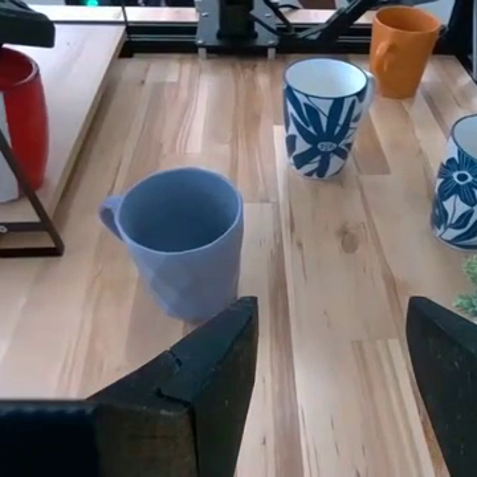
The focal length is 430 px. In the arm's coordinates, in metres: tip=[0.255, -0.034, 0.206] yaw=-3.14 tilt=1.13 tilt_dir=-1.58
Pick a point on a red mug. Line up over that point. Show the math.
Red mug: at (9, 85)
Where the gripper would land: below the image
Error right in the image ≈ -0.225 m
Error up in the image ≈ 0.240 m
Image right, in the arm's axes = (cos(yaw), sin(yaw)) = (cos(-3.14), sin(-3.14)) = (-1.000, -0.002)
Image up, in the arm's axes = (-sin(yaw), cos(yaw)) = (0.002, -1.000)
Move = error right · image right + error up · image up = -0.225 · (-1.000, -0.002) + 0.240 · (0.002, -1.000) = (0.225, -0.240) m
Goal = tip + move = (0.255, -0.034) + (0.225, -0.240) = (0.480, -0.274) m
Distance to move = √(0.225² + (-0.240)²) = 0.329 m
Lined up before moving (within 0.02 m)? 0.329 ≥ 0.02, so no
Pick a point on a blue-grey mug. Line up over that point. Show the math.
Blue-grey mug: at (174, 219)
Where the gripper would land: below the image
Error right in the image ≈ -0.110 m
Error up in the image ≈ 0.198 m
Image right, in the arm's axes = (cos(yaw), sin(yaw)) = (cos(-3.14), sin(-3.14)) = (-1.000, -0.002)
Image up, in the arm's axes = (-sin(yaw), cos(yaw)) = (0.002, -1.000)
Move = error right · image right + error up · image up = -0.110 · (-1.000, -0.002) + 0.198 · (0.002, -1.000) = (0.110, -0.198) m
Goal = tip + move = (0.255, -0.034) + (0.110, -0.198) = (0.365, -0.232) m
Distance to move = √(0.110² + (-0.198)²) = 0.227 m
Lined up before moving (within 0.02 m)? 0.227 ≥ 0.02, so no
